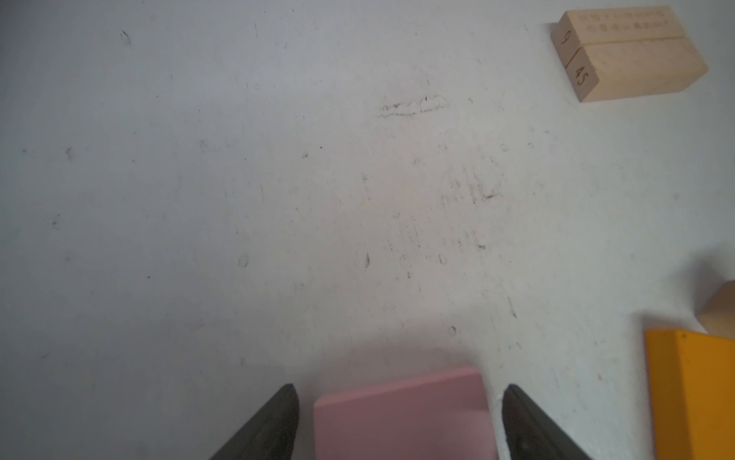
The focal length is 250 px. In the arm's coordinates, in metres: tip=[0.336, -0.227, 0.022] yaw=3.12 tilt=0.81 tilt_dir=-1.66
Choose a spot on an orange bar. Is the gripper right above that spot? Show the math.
Orange bar: pixel (692, 394)
Spot straight below the gripper: (392, 397)
Error right in the image: about 0.112 m
Error up in the image: about 0.001 m
Image right, in the arm's axes = (cos(yaw), sin(yaw)) = (cos(3.12), sin(3.12)) = (-1.000, 0.022)
Image up, in the arm's axes = (-sin(yaw), cos(yaw)) = (-0.022, -1.000)
Move = error right * image right + error up * image up = 0.112 * (-1.000, 0.022) + 0.001 * (-0.022, -1.000) = (-0.112, 0.001) m
Goal = tip + move = (0.336, -0.227) + (-0.112, 0.001) = (0.224, -0.226) m
Length of the move = sqrt((-0.112)^2 + 0.001^2) = 0.112 m
Lined up (within 0.02 m)? 0.112 >= 0.02, so no
